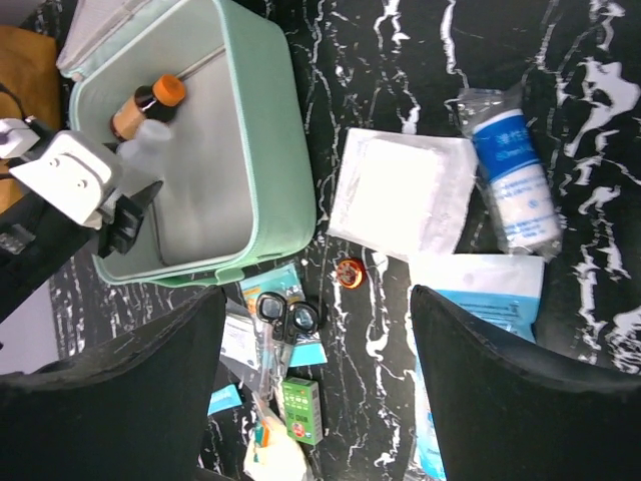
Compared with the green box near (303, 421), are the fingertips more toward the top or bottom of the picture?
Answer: Top.
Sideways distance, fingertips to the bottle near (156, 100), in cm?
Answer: Left by 17.6cm.
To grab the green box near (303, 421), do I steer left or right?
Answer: Left.
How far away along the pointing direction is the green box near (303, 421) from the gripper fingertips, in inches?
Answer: 1.2in.
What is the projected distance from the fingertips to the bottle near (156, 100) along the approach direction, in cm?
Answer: 30.4cm.
